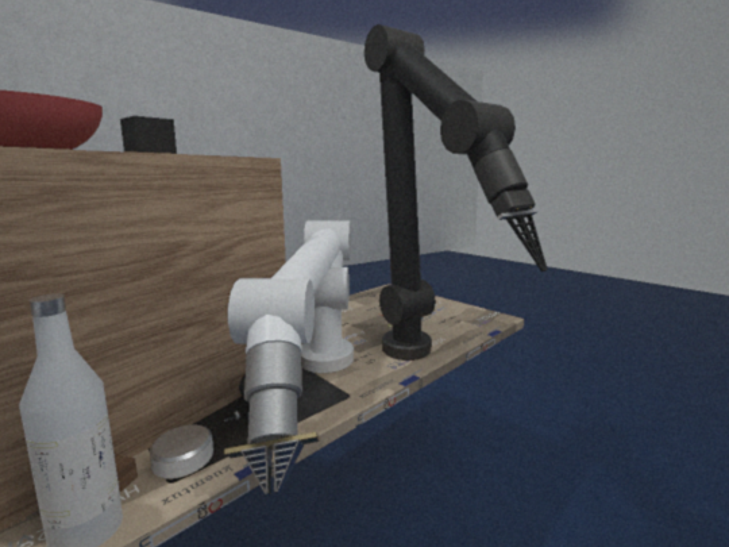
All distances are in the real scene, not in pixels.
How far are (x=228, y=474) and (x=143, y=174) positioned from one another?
18.12 inches

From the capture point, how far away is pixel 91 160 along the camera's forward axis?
55.2cm

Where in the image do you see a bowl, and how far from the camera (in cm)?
(22, 119), 52.7 cm

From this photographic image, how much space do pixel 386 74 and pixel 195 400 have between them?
760 millimetres

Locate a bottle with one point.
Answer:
(68, 439)

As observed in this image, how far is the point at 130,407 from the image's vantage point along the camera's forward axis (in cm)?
64.8

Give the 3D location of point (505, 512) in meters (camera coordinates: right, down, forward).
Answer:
(0.468, 0.787, 1.356)

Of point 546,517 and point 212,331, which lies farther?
point 546,517

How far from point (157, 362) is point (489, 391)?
5.822 ft

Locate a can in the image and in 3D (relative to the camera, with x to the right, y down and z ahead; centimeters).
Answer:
(181, 451), at (-26.7, 25.9, 61.9)

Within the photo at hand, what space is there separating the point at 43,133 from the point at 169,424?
477 millimetres

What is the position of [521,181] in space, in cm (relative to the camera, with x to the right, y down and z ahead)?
(26.7, -15.7, 66.6)

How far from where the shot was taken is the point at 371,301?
1.396m

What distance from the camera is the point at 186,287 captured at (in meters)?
0.695

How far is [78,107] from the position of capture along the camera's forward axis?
1.865 ft

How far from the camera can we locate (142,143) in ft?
2.481

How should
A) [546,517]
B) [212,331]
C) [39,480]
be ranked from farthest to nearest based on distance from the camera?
[546,517] > [212,331] > [39,480]

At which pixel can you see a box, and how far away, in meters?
(149, 134), 0.761 meters

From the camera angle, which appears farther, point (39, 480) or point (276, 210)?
point (276, 210)

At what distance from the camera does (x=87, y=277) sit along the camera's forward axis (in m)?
0.572

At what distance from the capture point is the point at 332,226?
969 mm
